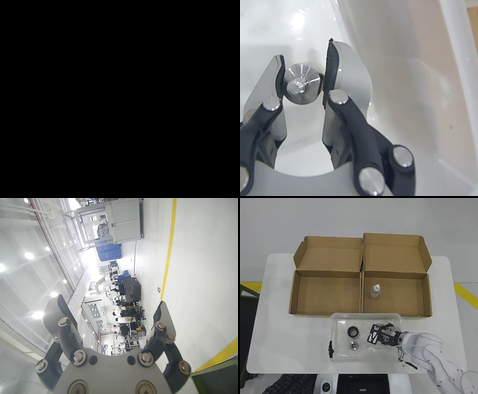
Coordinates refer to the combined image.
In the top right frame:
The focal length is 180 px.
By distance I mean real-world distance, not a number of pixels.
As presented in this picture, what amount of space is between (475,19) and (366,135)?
0.652 ft

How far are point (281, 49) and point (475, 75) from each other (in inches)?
5.21

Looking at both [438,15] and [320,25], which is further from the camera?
[320,25]

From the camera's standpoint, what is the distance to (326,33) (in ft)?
0.504

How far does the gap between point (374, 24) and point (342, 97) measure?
0.221 ft

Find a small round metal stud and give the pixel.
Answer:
(302, 90)

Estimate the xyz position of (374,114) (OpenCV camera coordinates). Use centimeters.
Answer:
(1.4, 1.5, 19.1)

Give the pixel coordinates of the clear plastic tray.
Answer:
(416, 15)

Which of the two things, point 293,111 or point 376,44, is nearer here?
point 376,44

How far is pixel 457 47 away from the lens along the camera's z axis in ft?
0.268

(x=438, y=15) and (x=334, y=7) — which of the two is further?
(x=334, y=7)

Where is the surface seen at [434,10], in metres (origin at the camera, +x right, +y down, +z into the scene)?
(0.032, -0.036, 0.078)

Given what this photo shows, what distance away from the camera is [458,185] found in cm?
12.0

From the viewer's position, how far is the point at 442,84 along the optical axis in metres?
0.099

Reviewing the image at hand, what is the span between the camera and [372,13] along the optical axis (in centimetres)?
12.2

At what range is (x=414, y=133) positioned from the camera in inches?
5.97

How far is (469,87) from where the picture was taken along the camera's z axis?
0.089 metres

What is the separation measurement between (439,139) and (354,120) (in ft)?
0.216

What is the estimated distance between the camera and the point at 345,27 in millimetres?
157
